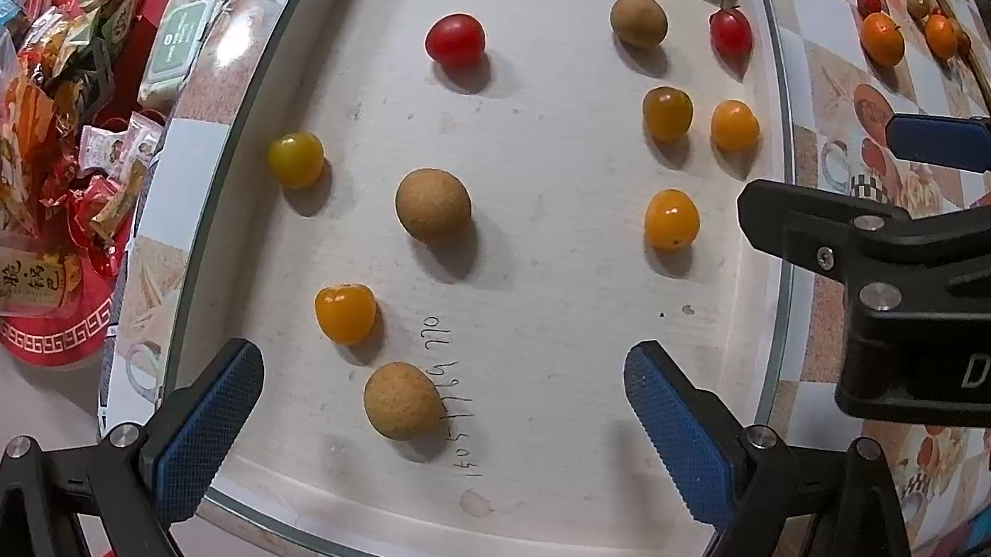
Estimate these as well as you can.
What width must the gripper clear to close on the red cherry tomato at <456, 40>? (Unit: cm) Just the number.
2.4
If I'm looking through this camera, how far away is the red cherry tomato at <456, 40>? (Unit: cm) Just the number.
16.1
